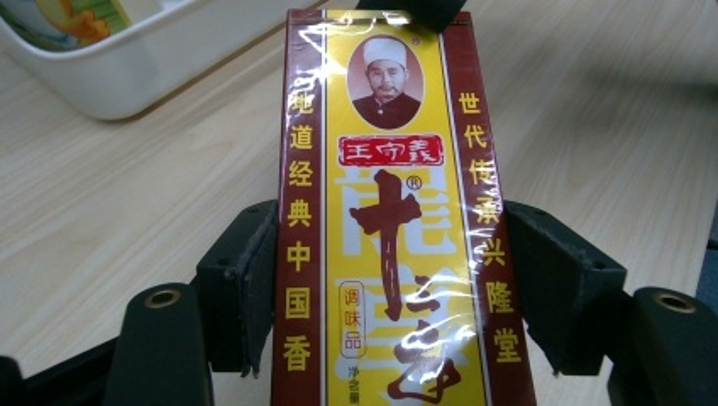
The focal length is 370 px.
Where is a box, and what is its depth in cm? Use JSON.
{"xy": [400, 325], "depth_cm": 7.3}
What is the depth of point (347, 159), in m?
0.086
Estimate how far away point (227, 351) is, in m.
0.066
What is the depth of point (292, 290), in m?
0.074
